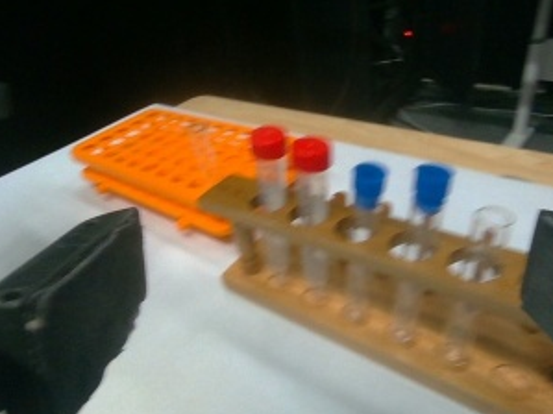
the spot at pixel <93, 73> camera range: 122.5 cm.
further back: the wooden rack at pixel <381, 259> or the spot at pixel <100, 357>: The wooden rack at pixel <381, 259>.
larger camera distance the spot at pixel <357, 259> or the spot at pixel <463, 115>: The spot at pixel <463, 115>.
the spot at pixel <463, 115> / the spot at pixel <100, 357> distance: 204.0 cm.
